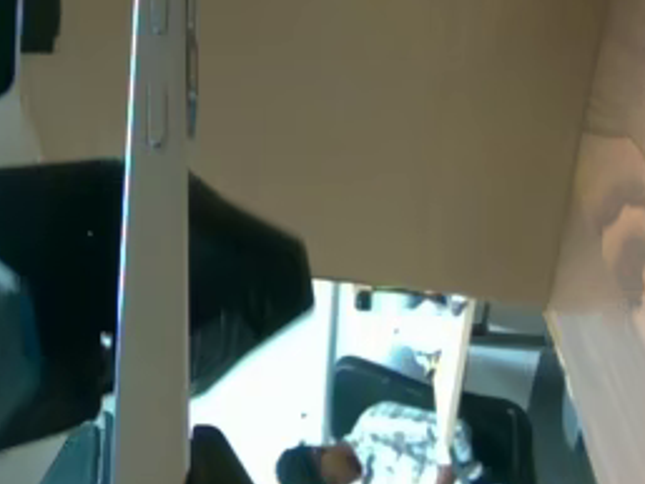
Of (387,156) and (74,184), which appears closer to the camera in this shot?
(74,184)

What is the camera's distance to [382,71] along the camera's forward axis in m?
0.761

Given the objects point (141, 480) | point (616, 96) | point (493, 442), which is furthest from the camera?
point (493, 442)

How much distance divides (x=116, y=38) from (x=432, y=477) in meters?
2.004

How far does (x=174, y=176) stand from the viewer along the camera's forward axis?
0.101m

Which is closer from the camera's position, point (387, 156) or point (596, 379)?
point (596, 379)

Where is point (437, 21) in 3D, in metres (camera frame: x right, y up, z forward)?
(0.098, 0.194, 0.732)

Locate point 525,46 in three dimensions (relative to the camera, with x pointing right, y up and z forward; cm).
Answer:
(17.2, 17.1, 73.9)

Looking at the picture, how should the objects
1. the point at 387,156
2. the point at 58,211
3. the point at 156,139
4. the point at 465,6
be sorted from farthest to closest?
the point at 387,156, the point at 465,6, the point at 58,211, the point at 156,139

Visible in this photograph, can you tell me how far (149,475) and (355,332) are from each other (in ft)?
8.257

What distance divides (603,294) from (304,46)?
324 millimetres

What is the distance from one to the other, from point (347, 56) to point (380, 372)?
192.1 centimetres

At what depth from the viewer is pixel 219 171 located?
0.842m

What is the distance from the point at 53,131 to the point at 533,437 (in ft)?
6.443

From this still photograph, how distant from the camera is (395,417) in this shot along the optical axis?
8.356 feet

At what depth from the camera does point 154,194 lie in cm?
9.8

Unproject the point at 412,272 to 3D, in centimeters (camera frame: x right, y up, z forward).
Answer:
(8.7, -2.9, 86.9)

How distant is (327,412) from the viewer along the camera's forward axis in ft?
9.006

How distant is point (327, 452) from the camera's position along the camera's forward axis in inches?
98.52

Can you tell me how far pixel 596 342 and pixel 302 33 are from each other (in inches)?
13.96

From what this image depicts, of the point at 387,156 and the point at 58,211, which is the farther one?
the point at 387,156

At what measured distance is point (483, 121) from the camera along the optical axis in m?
0.778

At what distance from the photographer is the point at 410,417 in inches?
99.77
